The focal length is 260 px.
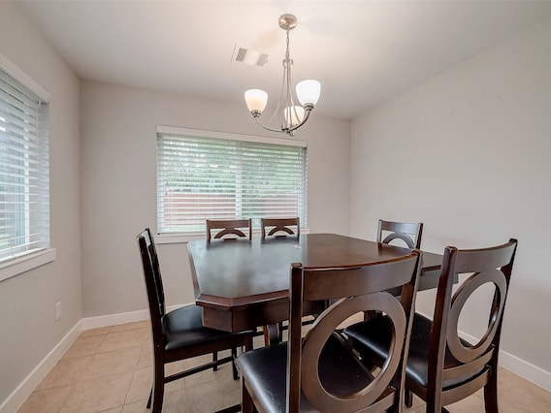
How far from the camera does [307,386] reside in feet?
2.34

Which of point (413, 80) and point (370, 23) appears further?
point (413, 80)

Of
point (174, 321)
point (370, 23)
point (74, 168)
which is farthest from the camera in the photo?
point (74, 168)

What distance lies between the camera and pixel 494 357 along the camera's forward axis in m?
1.08

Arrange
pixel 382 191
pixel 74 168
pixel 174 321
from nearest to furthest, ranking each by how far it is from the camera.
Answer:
pixel 174 321, pixel 74 168, pixel 382 191

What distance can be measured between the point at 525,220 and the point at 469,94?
3.55 feet

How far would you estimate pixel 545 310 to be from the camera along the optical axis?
163 cm

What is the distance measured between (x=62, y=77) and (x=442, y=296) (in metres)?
2.97

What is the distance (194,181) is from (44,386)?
1938 millimetres

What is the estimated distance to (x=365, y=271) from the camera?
0.69 m

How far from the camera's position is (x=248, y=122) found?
306 cm

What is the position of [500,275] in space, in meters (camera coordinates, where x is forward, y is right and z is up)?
(0.99, 0.89, -0.27)

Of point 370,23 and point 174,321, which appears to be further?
point 370,23

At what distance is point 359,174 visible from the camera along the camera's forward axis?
340cm

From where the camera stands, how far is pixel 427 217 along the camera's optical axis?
2.45 m

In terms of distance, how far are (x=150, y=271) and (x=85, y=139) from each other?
1980mm

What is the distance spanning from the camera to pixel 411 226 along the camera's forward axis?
74.4 inches

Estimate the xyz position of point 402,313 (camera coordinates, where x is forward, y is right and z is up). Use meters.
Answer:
(0.80, 0.40, -0.34)

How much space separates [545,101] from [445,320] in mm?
1747

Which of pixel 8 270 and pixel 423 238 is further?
pixel 423 238

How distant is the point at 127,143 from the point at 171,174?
49 cm

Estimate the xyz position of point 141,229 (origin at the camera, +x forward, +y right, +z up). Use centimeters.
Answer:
(268, -134, -23)

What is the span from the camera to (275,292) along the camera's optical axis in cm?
95
